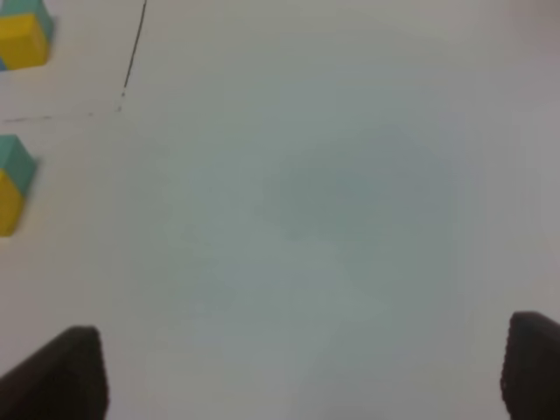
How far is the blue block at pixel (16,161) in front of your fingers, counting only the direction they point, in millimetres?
Still 339 millimetres.
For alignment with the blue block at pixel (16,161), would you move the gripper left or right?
Left, no doubt.
